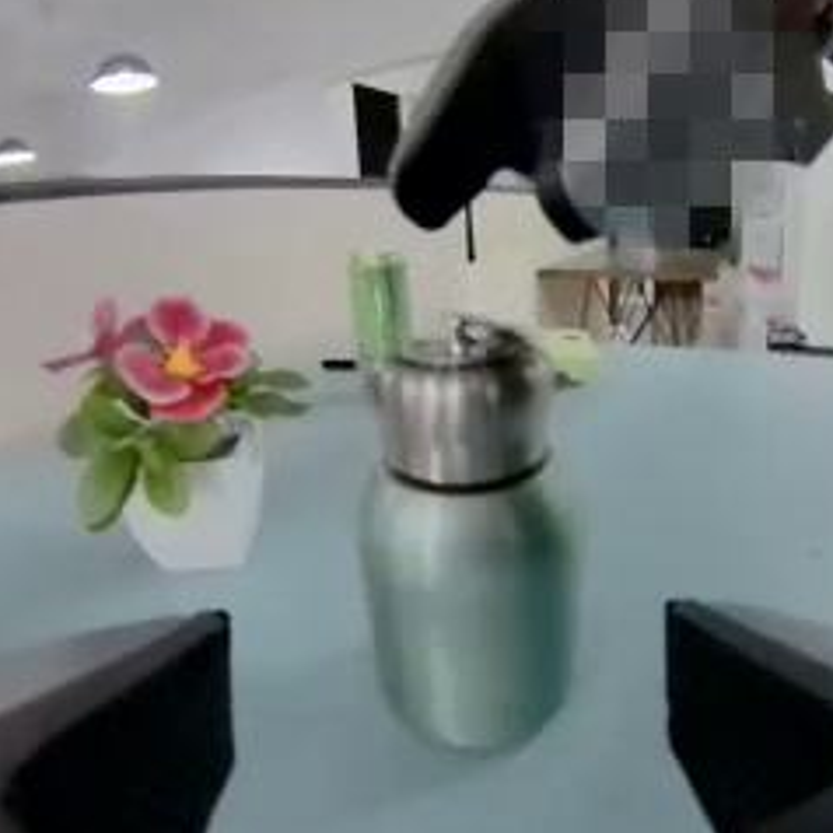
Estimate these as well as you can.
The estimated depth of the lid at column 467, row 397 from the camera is 13 cm.
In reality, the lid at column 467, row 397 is 4 cm wide.
